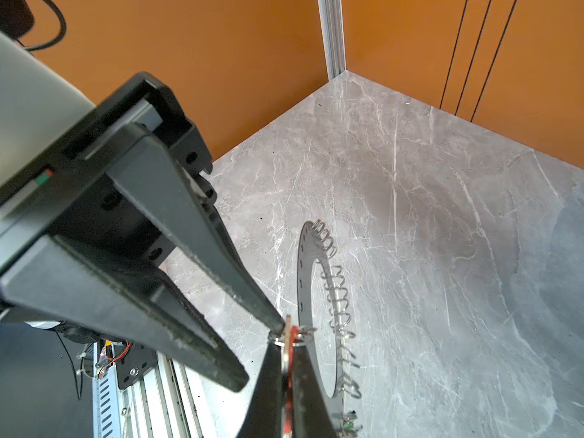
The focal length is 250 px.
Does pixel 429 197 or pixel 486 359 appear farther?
pixel 429 197

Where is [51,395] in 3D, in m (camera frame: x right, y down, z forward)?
(-0.435, 0.299, 0.444)

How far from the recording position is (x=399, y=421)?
319 millimetres

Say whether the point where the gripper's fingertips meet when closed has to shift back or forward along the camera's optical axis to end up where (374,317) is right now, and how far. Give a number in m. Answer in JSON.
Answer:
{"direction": "forward", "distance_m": 0.289}

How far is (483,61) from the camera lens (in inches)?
17.64

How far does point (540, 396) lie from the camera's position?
0.301 meters

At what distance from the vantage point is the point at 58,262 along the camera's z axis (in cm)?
7.5

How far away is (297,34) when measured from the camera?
645 mm

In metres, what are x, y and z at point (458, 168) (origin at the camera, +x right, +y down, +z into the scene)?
(0.323, -0.092, 0.482)

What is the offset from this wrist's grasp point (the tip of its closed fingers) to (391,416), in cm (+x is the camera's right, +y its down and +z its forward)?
(12.9, 18.7, 22.8)

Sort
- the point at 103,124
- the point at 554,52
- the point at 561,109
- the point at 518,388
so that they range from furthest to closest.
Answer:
the point at 561,109, the point at 554,52, the point at 518,388, the point at 103,124

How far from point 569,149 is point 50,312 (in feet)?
2.148

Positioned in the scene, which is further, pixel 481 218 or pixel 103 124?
pixel 481 218

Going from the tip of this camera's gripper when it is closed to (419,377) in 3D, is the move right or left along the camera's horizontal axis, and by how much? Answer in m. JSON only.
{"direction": "right", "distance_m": 0.172}

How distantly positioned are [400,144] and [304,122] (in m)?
0.259

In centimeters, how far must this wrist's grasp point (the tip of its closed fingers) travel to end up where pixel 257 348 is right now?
34.7

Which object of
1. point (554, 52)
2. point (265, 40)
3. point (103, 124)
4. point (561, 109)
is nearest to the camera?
point (103, 124)

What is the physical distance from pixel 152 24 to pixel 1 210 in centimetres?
56.7

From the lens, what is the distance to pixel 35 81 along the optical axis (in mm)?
78

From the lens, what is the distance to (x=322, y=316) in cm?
40.5

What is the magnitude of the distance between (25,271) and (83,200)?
0.024 meters

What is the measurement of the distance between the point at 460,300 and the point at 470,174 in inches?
9.14

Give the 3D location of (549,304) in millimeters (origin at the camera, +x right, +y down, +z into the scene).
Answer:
(343, 106, 342)

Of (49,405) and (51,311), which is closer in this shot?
(51,311)

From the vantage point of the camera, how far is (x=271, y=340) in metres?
0.102

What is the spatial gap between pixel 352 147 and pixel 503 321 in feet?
1.310

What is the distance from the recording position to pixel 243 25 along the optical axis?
56.3cm
